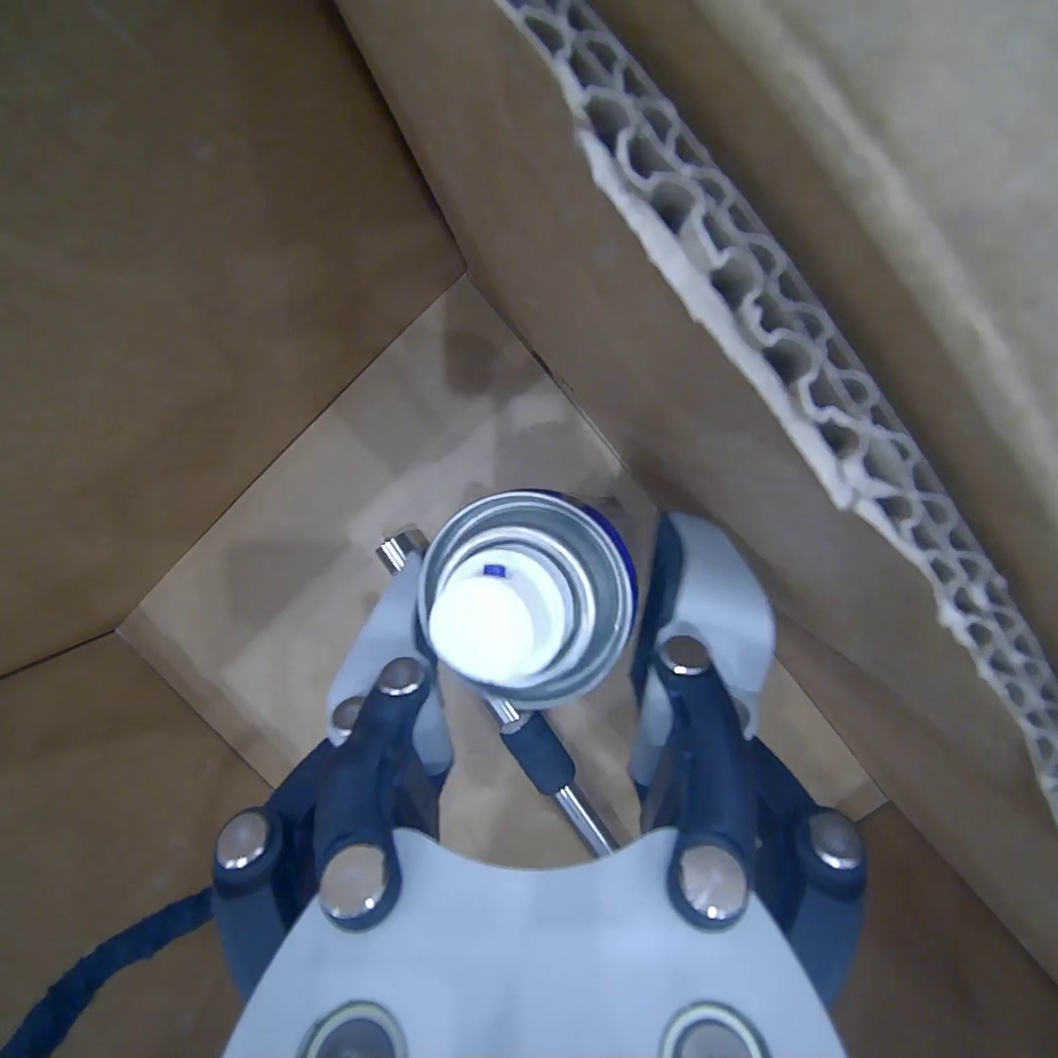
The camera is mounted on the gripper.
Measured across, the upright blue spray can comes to four centimetres.
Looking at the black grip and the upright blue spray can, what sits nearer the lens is the upright blue spray can.
